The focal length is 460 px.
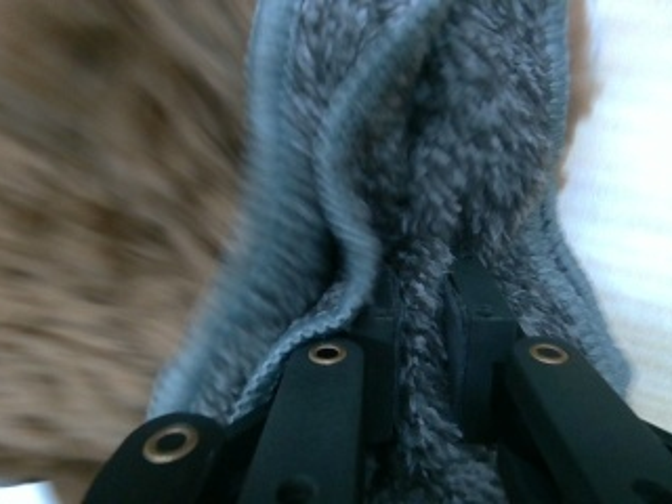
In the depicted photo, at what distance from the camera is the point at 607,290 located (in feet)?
0.428

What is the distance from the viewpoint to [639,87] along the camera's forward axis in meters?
0.146

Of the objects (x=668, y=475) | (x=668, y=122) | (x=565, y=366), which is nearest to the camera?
(x=668, y=475)

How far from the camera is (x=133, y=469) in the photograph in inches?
2.16

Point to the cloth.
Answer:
(431,158)

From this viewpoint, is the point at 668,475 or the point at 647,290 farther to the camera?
the point at 647,290

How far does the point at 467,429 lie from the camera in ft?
0.261

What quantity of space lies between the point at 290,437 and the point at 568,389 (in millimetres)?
39

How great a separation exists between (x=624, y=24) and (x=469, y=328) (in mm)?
146

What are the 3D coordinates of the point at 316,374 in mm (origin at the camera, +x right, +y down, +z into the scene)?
(-3, 18, 67)

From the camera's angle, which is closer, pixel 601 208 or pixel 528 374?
pixel 528 374

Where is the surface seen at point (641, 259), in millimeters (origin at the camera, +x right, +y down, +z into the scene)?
(93, 2, 131)

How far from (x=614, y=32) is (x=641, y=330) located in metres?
0.105

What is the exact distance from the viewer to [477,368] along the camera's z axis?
0.252 ft

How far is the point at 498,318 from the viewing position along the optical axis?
7.5cm

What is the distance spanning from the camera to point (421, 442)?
8.2 centimetres

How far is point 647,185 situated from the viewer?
0.448ft

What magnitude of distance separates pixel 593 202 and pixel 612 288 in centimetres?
2.8
